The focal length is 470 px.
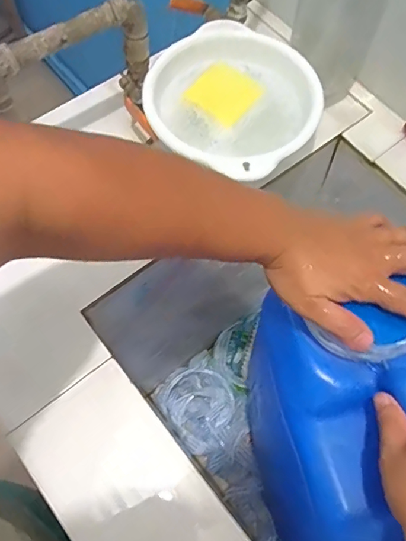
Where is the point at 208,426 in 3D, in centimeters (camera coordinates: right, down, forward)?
(1.0, 27.9, 83.1)

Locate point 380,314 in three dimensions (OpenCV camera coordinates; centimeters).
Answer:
(15.3, 3.8, 40.8)

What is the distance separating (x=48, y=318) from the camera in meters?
0.50

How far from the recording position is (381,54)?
664mm

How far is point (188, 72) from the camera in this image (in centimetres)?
60.0

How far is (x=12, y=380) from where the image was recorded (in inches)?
18.76

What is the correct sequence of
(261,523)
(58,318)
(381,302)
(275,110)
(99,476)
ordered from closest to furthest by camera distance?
1. (381,302)
2. (99,476)
3. (58,318)
4. (275,110)
5. (261,523)

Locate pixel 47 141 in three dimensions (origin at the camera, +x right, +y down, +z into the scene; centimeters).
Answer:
(-8.1, -6.7, 24.5)

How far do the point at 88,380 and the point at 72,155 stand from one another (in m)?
0.30

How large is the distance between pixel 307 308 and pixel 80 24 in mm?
355

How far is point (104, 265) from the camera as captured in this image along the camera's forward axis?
523mm

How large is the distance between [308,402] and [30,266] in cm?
33.4

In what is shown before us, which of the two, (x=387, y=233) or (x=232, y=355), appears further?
(x=232, y=355)

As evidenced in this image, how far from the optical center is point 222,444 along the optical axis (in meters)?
0.84

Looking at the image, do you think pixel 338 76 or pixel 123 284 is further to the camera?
pixel 338 76

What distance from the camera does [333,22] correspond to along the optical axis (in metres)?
0.58

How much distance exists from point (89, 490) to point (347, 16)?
1.953 ft

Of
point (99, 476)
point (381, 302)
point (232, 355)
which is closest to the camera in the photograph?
point (381, 302)

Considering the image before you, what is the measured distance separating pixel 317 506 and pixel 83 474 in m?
0.23

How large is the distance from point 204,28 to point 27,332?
42.9 cm

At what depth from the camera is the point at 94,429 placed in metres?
0.47

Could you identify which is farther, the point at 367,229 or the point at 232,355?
the point at 232,355

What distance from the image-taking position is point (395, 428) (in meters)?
0.36
